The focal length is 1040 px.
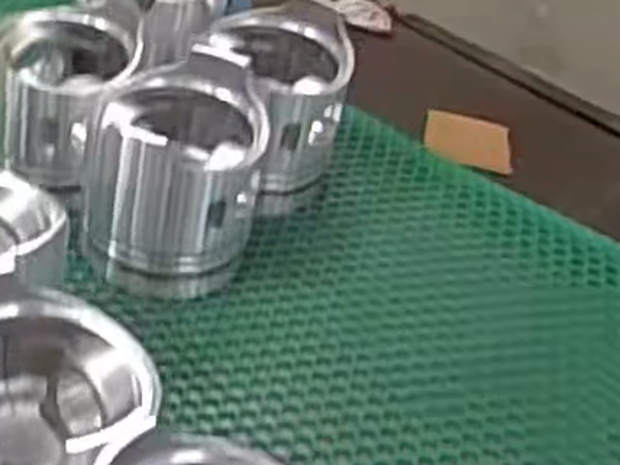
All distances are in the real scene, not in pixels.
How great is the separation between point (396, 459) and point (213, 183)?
17.4 cm

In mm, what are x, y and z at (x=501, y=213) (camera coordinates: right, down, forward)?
(123, -13, 738)

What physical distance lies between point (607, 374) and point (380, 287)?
13.1 centimetres

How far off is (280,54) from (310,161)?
8.3cm

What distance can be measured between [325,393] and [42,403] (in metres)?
0.171

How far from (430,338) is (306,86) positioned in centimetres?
16.9

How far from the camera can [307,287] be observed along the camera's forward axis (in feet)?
2.098

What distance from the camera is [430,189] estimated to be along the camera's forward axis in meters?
0.741

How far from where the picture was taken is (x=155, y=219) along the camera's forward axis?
0.597m

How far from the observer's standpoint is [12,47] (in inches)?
25.57

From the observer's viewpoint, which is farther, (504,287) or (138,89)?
(504,287)

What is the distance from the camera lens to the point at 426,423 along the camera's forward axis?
22.71 inches

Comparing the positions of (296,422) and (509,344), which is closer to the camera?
(296,422)

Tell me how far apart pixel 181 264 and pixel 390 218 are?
15.5cm

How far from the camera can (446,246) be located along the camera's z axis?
69.9 cm

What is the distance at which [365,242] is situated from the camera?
686 mm

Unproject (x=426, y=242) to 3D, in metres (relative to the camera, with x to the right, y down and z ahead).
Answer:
(0.071, 0.006, 0.698)

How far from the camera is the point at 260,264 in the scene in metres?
0.647

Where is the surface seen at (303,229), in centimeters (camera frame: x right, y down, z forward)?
(-0.6, -0.2, 68.1)

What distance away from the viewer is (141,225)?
60.0 cm

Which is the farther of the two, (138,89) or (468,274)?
(468,274)
